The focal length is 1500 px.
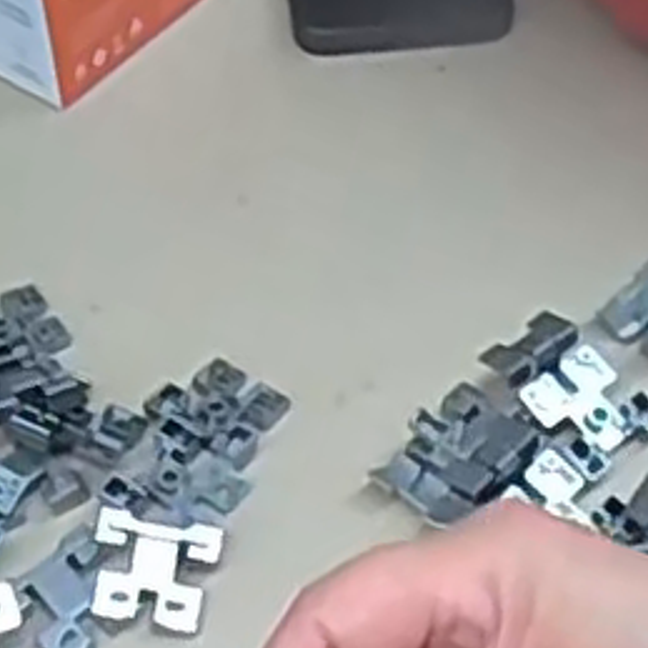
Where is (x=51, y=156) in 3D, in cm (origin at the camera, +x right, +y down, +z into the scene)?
(-9.2, -5.6, 49.7)

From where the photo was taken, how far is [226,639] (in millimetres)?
385

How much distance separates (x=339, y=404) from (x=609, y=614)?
170 mm

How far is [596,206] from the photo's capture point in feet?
1.666

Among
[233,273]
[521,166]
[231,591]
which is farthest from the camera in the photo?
[521,166]

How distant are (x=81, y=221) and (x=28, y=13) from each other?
0.255ft

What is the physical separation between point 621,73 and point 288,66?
0.383 ft

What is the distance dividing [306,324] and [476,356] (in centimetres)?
5.1

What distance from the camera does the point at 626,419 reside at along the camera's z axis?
0.420 m

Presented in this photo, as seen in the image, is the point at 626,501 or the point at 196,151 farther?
the point at 196,151

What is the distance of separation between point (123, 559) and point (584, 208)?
0.687 feet

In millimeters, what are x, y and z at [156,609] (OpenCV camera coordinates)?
(-43, 72, 382)

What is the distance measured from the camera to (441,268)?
482 millimetres

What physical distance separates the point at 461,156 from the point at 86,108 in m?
0.130

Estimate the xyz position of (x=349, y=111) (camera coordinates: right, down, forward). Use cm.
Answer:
(0.9, -7.4, 52.2)

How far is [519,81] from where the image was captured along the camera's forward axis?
0.534 m

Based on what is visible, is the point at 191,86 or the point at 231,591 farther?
the point at 191,86

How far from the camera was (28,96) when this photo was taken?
525 mm

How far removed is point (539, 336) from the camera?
430 millimetres

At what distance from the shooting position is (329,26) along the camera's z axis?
543 mm

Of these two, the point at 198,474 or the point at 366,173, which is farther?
the point at 366,173

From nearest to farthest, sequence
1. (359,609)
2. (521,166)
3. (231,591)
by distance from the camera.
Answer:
(359,609) < (231,591) < (521,166)

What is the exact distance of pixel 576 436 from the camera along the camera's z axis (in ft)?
1.365
